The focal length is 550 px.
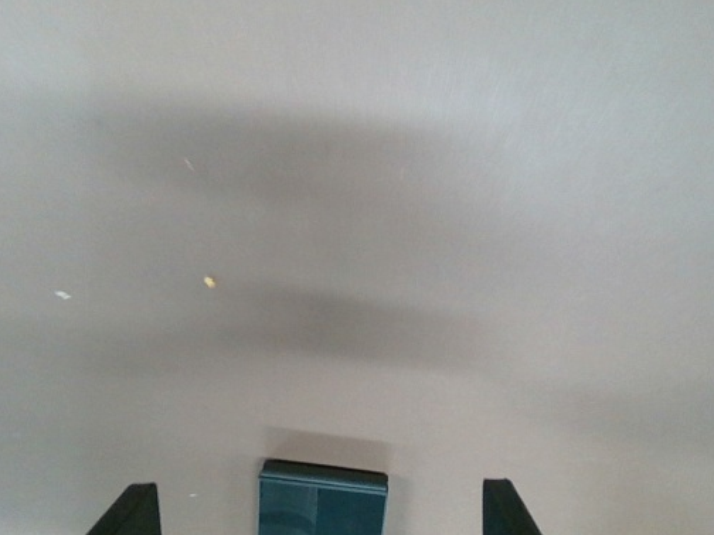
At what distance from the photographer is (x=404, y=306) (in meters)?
0.28

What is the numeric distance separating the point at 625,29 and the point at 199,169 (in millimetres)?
208

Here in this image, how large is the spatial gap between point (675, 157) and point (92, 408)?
33.4cm

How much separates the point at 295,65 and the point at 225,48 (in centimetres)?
3.4

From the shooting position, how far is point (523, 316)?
0.914 ft

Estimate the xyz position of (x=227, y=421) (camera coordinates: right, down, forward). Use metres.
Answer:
(-0.074, 0.088, 0.308)

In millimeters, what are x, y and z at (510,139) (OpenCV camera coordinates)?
(72, -60, 259)

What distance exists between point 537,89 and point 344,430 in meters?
0.20

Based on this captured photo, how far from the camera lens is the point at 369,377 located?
29.4 cm

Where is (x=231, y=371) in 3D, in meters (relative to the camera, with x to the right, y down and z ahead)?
(-0.069, 0.058, 0.301)

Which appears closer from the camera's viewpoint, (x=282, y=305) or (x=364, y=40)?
(x=364, y=40)

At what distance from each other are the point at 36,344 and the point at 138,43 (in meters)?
0.17

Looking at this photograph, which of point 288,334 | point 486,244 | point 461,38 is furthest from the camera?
point 288,334

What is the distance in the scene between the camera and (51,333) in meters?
0.30

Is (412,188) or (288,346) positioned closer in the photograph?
(412,188)

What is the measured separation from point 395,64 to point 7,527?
36.3 centimetres

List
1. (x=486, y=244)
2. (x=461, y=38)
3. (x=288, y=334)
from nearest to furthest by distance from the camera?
(x=461, y=38), (x=486, y=244), (x=288, y=334)

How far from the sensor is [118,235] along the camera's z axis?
288mm

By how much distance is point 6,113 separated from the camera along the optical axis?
0.912 feet

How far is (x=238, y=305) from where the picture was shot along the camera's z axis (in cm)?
29.1

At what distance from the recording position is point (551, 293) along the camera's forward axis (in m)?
0.28

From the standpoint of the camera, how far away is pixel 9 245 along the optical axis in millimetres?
295
